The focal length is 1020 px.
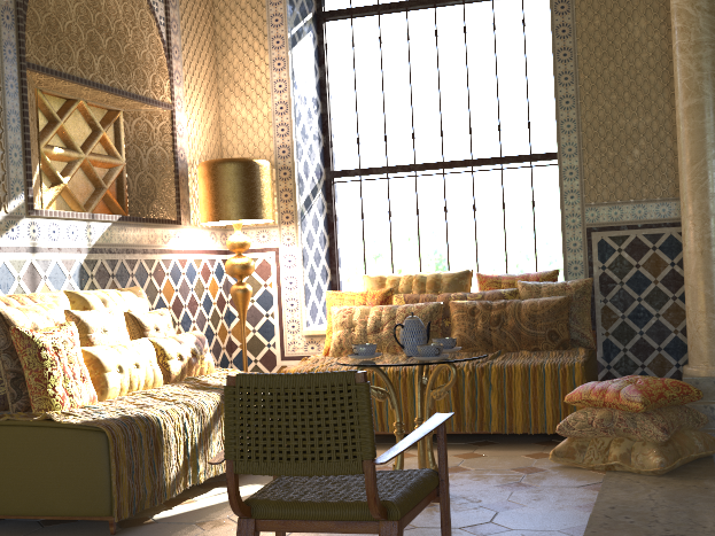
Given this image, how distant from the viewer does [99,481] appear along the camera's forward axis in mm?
6470

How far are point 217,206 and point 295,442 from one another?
20.2ft

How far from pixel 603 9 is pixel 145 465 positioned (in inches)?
249

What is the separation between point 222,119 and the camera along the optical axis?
37.0ft

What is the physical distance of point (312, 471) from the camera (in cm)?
409

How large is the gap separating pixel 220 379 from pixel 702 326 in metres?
4.24

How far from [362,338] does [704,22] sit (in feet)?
14.0

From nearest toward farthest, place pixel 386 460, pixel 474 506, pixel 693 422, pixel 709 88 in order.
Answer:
pixel 386 460 → pixel 474 506 → pixel 693 422 → pixel 709 88

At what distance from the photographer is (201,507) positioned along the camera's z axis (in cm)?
722

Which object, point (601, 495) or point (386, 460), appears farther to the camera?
point (601, 495)

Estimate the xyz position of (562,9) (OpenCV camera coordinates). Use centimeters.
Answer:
(205, -257, 1010)

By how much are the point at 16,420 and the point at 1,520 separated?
982 millimetres

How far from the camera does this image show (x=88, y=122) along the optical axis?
9332 mm

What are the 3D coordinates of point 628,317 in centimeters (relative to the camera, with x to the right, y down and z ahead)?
(267, 49, 993)

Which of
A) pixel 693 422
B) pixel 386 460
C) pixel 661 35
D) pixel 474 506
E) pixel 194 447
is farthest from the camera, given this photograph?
pixel 661 35

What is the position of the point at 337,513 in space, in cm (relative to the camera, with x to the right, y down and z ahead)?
(-8, 103, 424)

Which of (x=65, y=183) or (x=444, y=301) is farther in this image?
(x=444, y=301)

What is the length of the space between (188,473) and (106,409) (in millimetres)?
794

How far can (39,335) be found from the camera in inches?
270

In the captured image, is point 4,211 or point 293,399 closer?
point 293,399

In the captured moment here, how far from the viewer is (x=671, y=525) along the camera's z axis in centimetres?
600

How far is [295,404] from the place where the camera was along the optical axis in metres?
4.12

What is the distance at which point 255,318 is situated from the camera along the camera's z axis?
11165 millimetres
